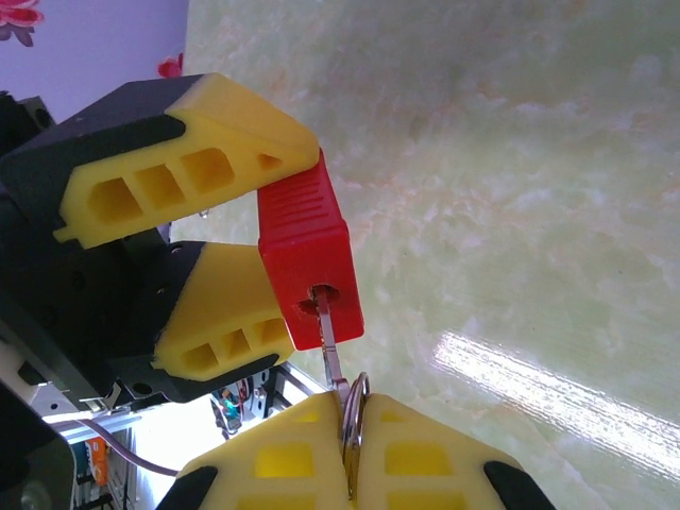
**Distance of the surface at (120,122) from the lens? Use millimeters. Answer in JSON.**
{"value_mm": 90}

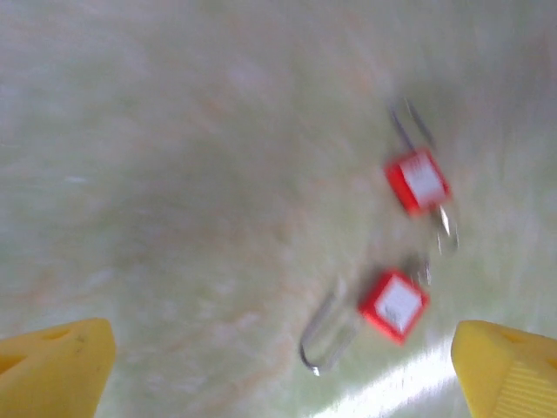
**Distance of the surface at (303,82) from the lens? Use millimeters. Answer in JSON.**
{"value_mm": 330}

